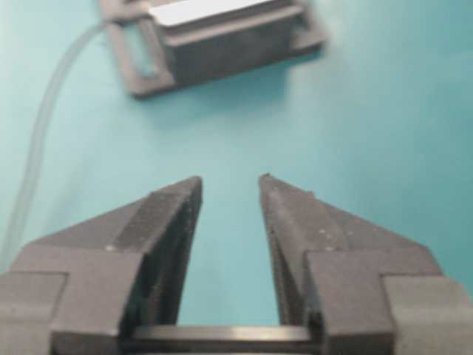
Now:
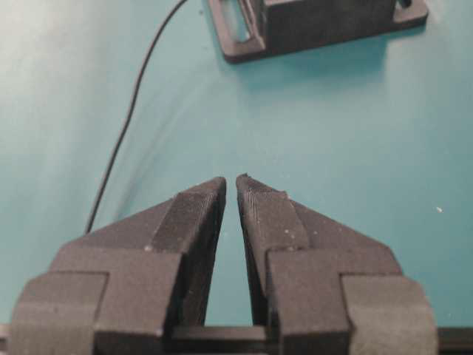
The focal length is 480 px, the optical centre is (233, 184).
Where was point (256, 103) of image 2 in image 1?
[167, 140]
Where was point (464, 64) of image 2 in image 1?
[362, 88]
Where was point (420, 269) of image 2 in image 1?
hidden
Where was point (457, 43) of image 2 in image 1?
[354, 66]
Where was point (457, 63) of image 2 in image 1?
[356, 88]
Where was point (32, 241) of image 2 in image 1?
out of view
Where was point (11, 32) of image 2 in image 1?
out of view
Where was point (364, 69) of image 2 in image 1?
[271, 98]
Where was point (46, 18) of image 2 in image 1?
out of view
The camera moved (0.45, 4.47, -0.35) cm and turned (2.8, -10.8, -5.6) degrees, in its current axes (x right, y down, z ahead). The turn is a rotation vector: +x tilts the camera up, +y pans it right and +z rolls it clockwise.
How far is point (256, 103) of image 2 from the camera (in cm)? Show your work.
In image 1: (167, 140)
Lens distortion: small
With the camera's turn undone = (167, 140) rotated by (-2.8, 10.8, 5.6) degrees = (261, 162)
Disparity in y = 162 - 103 = 59 px
Pixels from centre = 162 - 184 = -22 px
Depth = (focal length * move down - pixels from centre * move ahead) / disparity = (480 * 4.47 - (-22) * (-0.35)) / 59 = (2145.6 - 7.7) / 59 = 2137.9 / 59 = 36.2 cm
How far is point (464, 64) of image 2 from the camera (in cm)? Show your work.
In image 1: (362, 88)
Lens distortion: small
With the camera's turn undone = (362, 88) rotated by (-2.8, 10.8, 5.6) degrees = (472, 124)
Disparity in y = 124 - 64 = 60 px
Pixels from centre = 124 - 184 = -60 px
Depth = (focal length * move down - pixels from centre * move ahead) / disparity = (480 * 4.47 - (-60) * (-0.35)) / 60 = (2145.6 - 21) / 60 = 2124.6 / 60 = 35.4 cm
